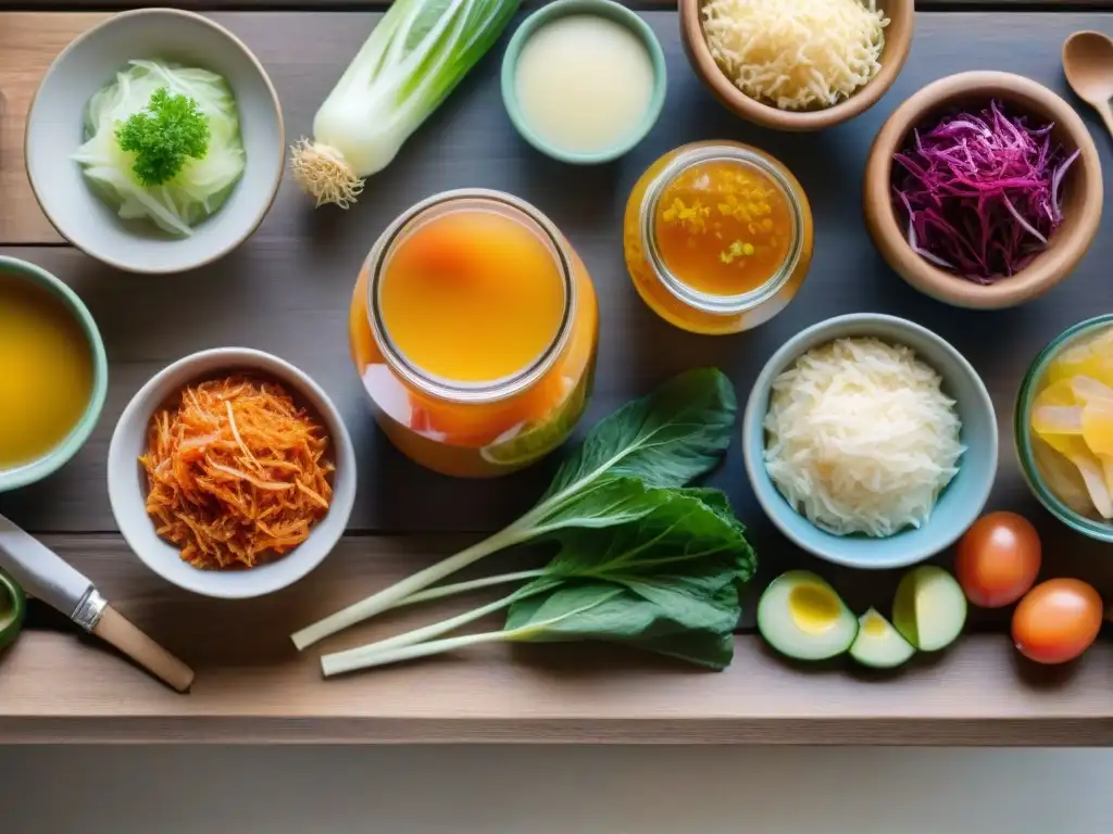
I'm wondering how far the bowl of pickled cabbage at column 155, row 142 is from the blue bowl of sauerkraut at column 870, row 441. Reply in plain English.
Around 36.8 cm, point to point.
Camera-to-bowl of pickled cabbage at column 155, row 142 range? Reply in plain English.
Estimated at 77.4 cm.
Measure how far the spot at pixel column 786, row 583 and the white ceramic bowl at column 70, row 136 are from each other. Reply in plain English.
I'd say 41.7 cm.
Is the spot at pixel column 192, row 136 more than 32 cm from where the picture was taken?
yep
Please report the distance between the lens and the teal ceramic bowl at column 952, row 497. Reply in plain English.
Maybe 78.8 cm.
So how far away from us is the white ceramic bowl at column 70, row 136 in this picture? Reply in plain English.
It's 80.0 cm away.
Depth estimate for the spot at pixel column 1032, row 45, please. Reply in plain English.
About 84.4 cm.
